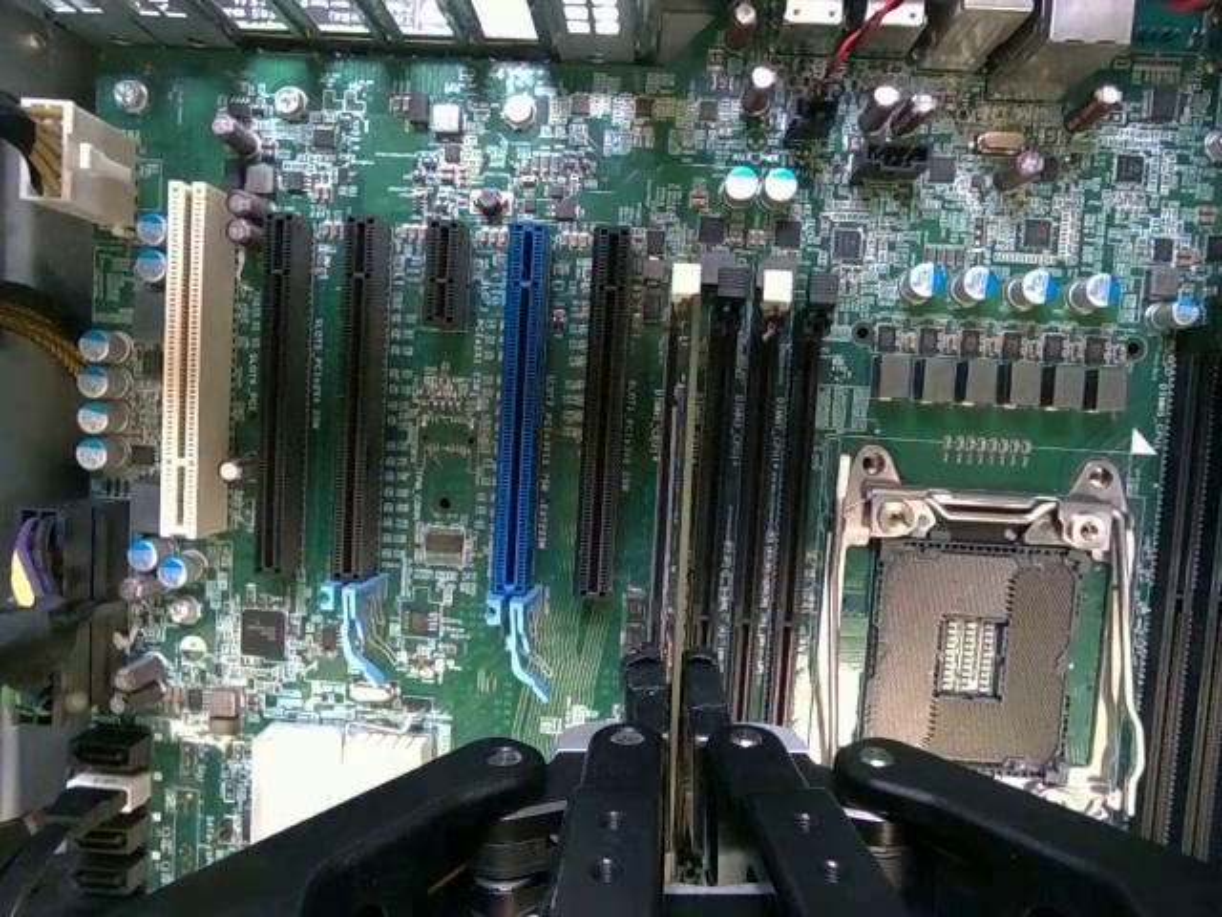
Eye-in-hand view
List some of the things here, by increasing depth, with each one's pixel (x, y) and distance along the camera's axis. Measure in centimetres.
1. white cable connector: [96, 161], 17.5 cm
2. green computer motherboard: [898, 386], 18.2 cm
3. white cable connector: [136, 788], 19.6 cm

